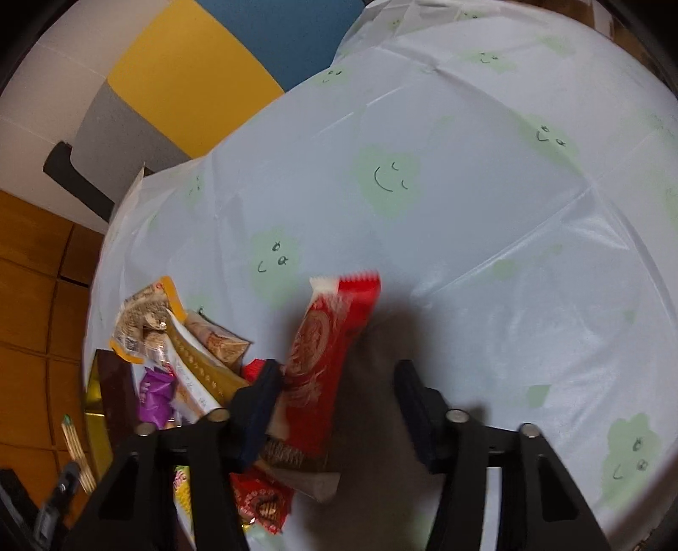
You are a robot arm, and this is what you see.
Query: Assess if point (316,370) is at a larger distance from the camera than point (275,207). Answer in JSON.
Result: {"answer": false}
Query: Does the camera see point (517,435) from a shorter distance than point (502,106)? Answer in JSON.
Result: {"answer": true}
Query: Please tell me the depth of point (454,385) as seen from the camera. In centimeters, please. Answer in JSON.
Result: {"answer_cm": 11.0}
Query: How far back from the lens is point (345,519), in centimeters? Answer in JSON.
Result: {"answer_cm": 11.0}
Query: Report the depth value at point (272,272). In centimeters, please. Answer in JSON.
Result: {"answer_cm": 17.7}
